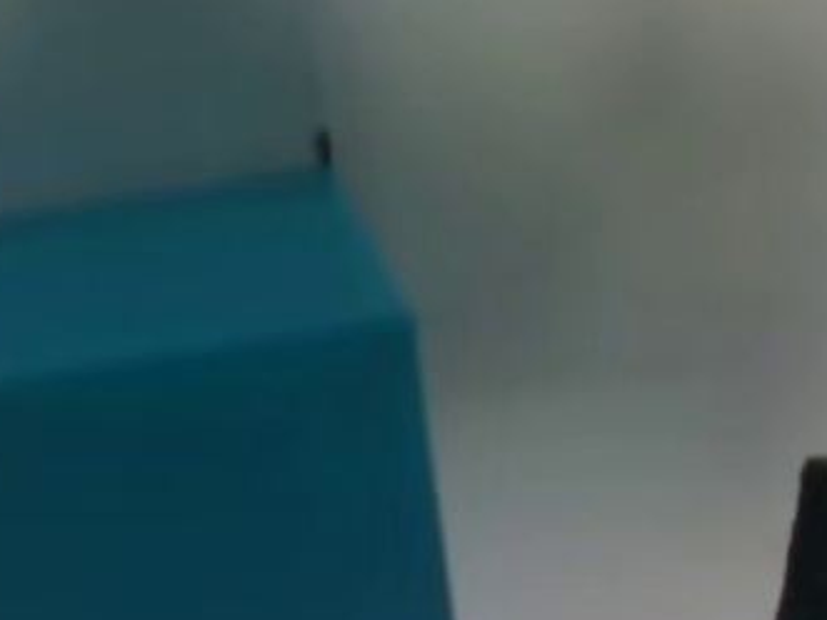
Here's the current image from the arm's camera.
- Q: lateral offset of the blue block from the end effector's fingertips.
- 8 mm left
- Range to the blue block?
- 112 mm
